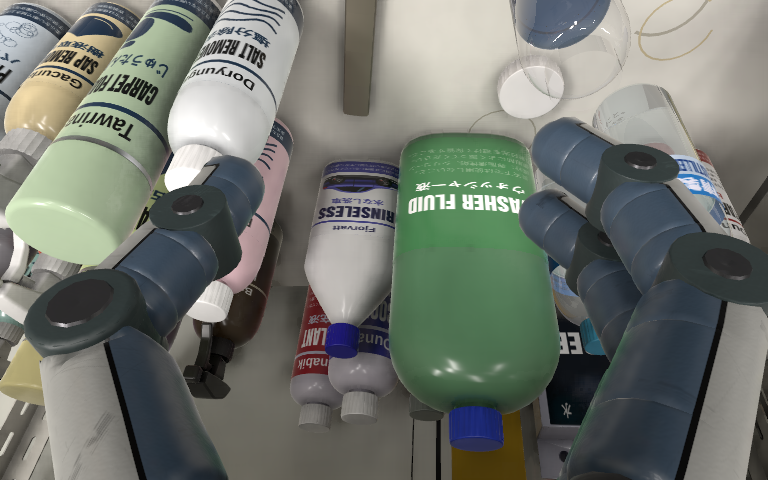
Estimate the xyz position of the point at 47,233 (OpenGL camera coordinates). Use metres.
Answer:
(-0.177, 0.003, -0.253)

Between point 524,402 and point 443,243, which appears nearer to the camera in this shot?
point 524,402

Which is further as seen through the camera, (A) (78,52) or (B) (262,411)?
(B) (262,411)

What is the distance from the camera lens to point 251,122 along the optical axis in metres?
0.28

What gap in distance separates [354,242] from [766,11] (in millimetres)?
361

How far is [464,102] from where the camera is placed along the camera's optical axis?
17.14 inches

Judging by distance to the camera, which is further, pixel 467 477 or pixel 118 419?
pixel 467 477

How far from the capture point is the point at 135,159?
27.4 cm

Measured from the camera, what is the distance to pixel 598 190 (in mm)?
93

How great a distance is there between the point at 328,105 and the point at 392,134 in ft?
0.22

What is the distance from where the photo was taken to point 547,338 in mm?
337

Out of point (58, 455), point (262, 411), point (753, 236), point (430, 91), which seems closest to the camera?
point (58, 455)

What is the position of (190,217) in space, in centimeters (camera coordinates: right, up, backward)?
(-3.9, 0.4, -9.6)

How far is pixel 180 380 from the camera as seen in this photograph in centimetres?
7.3

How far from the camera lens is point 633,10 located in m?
0.36

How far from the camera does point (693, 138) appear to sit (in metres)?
0.45

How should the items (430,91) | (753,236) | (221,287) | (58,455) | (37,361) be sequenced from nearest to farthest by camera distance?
(58,455), (221,287), (430,91), (37,361), (753,236)

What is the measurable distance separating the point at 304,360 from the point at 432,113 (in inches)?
12.04

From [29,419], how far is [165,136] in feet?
1.85

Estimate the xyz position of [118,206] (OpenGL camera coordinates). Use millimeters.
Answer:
(-142, 18, -257)

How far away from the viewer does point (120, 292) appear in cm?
7.9

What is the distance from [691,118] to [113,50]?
485 mm

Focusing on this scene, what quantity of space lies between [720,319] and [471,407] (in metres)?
0.28
